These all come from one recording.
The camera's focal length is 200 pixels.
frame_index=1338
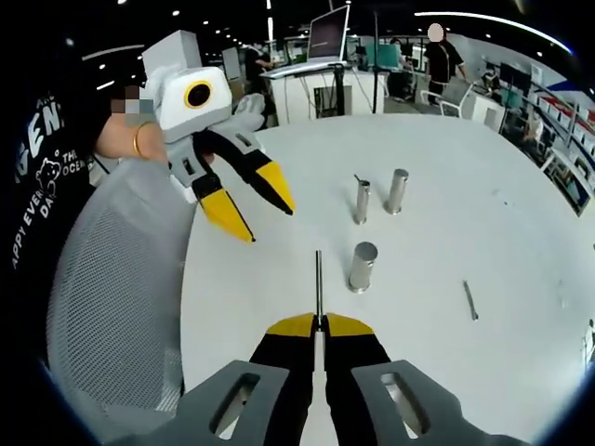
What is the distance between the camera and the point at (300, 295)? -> Roughly 203 mm.
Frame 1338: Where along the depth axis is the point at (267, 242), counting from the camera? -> Depth: 255 mm.
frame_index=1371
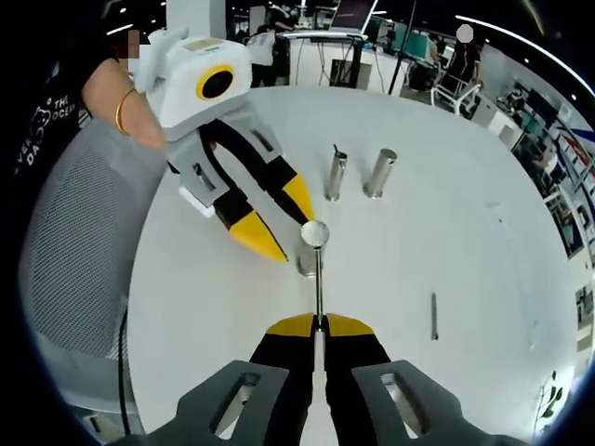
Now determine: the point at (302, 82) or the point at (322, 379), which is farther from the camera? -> The point at (302, 82) is more distant.
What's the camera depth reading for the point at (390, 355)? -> Depth: 146 mm.
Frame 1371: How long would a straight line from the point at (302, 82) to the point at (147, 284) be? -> approx 2065 mm
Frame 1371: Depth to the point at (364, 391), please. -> Estimated at 43 mm.
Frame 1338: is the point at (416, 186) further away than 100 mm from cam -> yes
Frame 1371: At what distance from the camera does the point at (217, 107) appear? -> Close to 114 mm.
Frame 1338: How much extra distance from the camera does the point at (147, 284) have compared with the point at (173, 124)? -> 72 mm farther.
